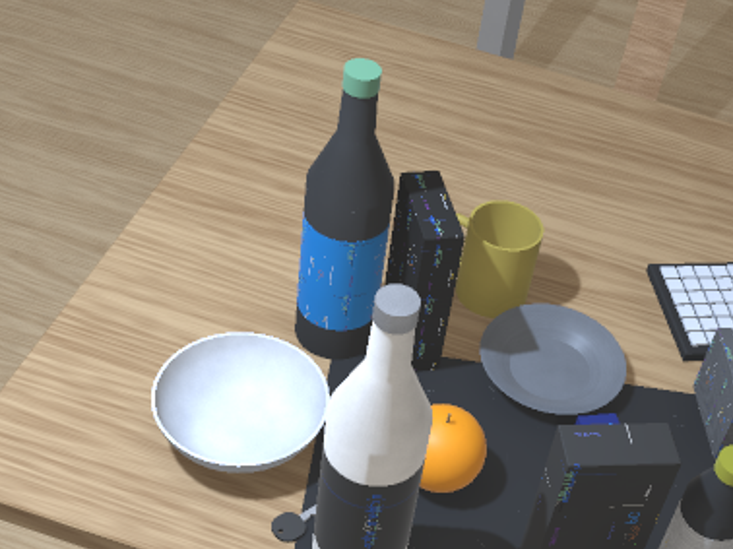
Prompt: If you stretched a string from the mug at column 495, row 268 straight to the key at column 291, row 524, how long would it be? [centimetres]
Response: 32

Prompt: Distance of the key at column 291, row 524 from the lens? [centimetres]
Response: 104

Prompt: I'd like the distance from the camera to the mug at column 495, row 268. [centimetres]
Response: 120

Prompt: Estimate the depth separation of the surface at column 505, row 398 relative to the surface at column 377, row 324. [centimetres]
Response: 34

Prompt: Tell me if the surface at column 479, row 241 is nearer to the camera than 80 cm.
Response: No

